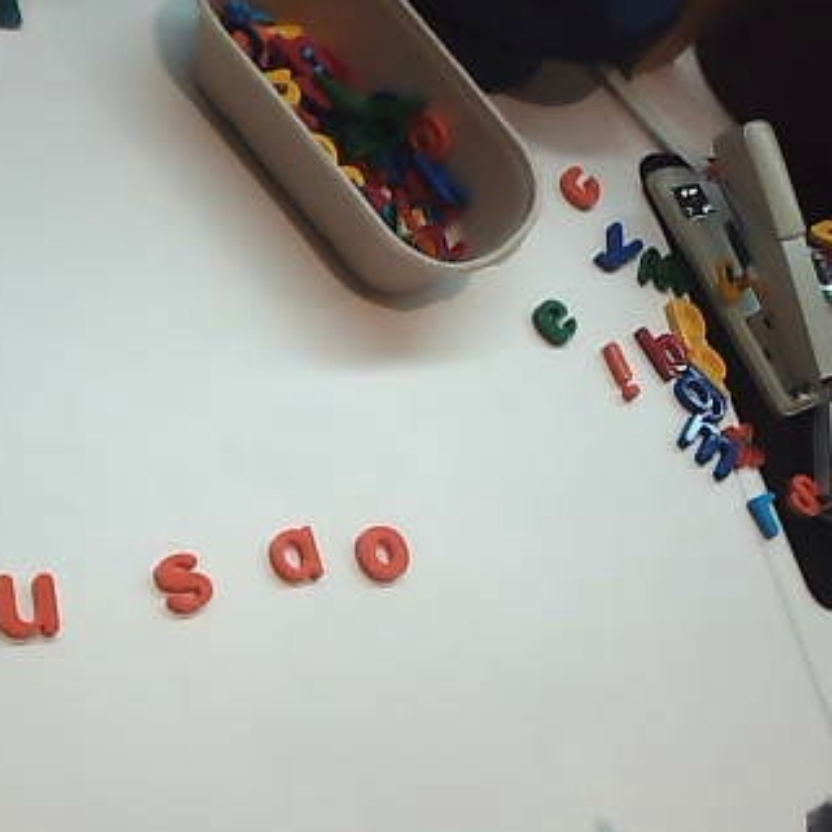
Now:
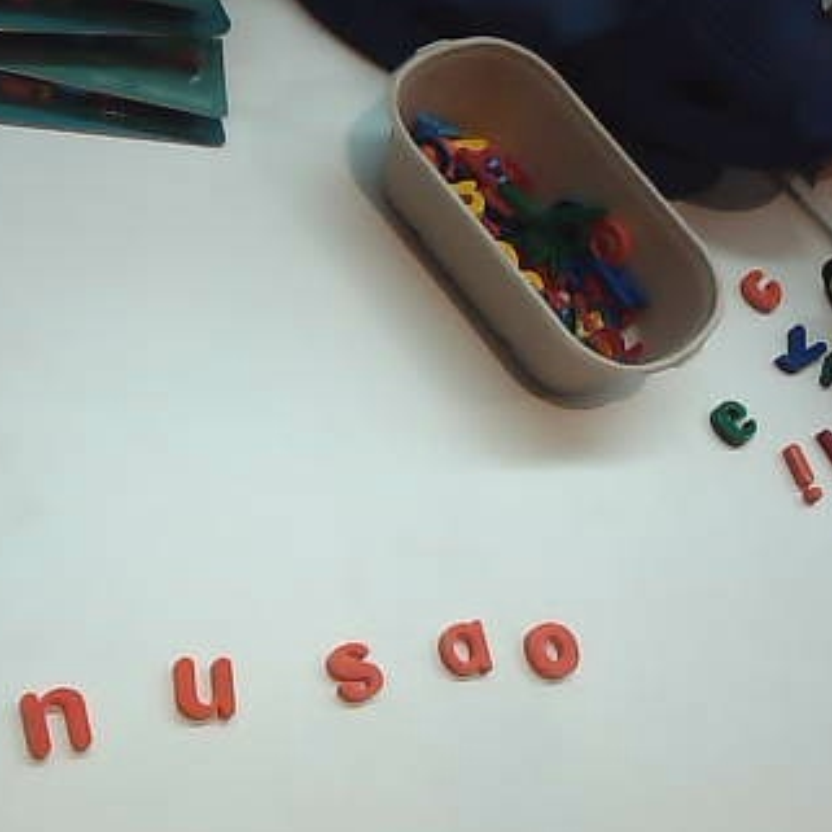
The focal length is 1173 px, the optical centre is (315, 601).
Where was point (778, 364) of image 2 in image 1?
[597, 262]
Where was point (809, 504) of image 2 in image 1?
[628, 400]
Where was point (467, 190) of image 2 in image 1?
[282, 79]
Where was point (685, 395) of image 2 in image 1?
[507, 293]
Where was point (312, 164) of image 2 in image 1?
[118, 50]
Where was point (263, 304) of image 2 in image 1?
[71, 200]
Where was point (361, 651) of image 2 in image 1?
[189, 561]
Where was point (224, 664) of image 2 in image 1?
[45, 580]
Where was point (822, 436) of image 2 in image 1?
[640, 334]
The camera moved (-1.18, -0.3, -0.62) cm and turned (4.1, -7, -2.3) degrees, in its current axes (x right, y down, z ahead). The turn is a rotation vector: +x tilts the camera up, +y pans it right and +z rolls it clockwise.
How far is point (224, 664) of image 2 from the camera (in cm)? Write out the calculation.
Same point in image 1: (45, 580)
Lens distortion: small
Without the rotation = (45, 580) rotated by (-4.1, 7, 2.3) degrees = (192, 656)
Shift in x = 192 - 224 = -32 px
Pixels from centre = 192 - 315 = -123 px
Depth = (focal length × move right - pixels from centre × move ahead) / shift = (1173 × (-1.18) - (-123) × (-0.62)) / (-32) = (-1384.14 - 76.26) / (-32) = -1460.4 / (-32) = 45.6 cm
